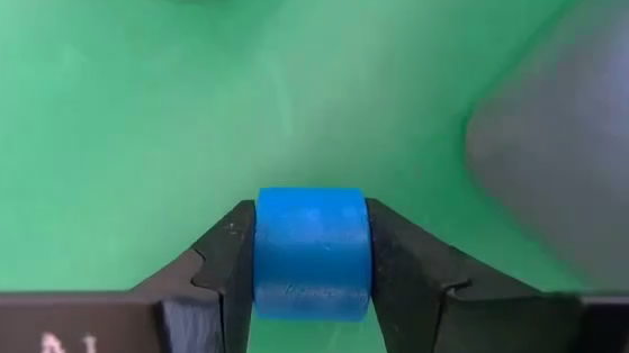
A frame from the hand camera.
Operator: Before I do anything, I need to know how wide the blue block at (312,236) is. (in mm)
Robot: 27
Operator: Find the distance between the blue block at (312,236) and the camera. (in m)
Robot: 0.085
